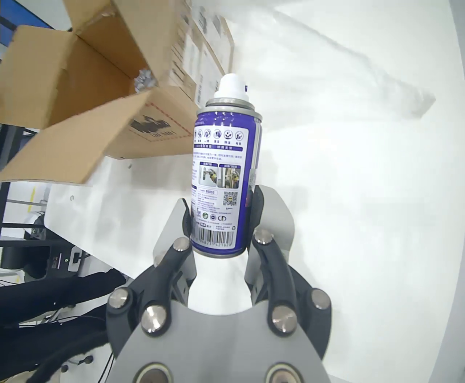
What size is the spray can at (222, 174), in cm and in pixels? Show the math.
Physical span ≈ 11.0 cm
Edges: (212, 256), (235, 74)
Apparent span = √((235 - 212)² + (256 - 74)²) = 183 px
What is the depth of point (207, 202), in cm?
10.2
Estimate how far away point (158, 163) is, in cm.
38.2
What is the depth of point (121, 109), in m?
0.17
